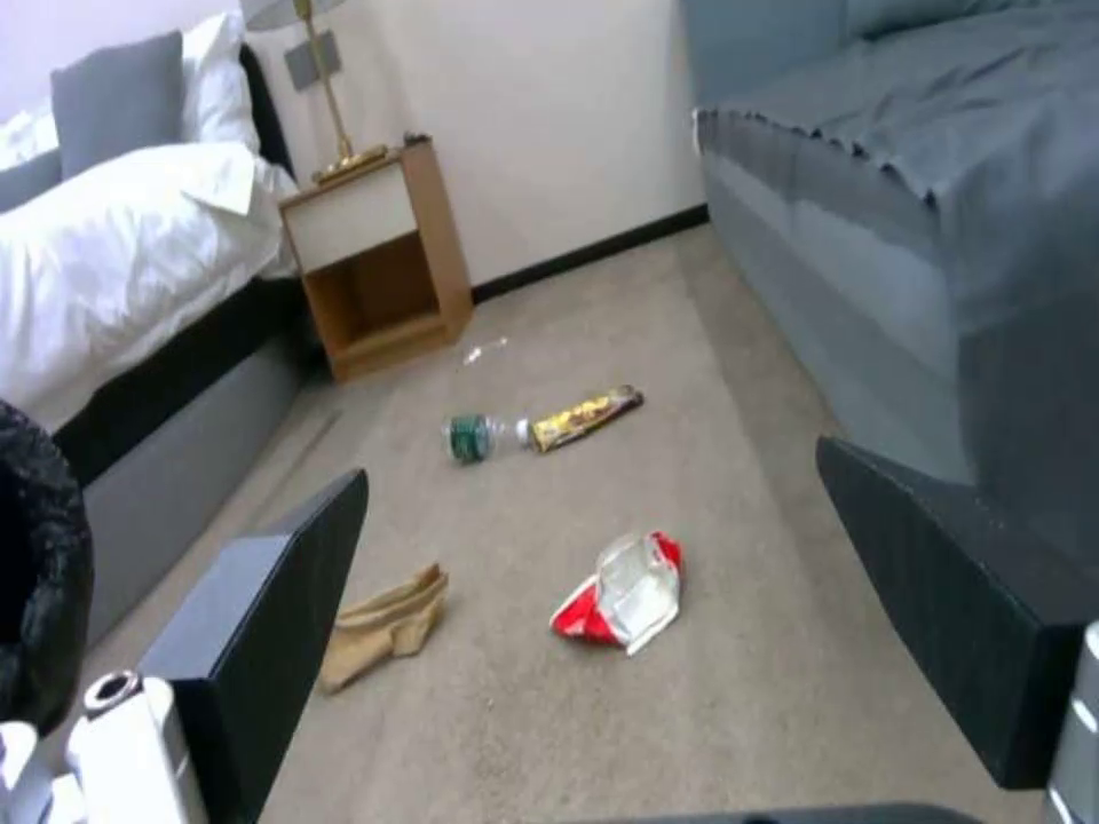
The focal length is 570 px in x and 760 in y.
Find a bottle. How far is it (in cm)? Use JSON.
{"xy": [471, 436], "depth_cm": 103.8}
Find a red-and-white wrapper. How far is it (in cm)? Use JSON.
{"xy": [627, 602], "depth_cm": 62.0}
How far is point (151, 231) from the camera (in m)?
1.189
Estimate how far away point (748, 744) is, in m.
0.484
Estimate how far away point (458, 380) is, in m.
1.439
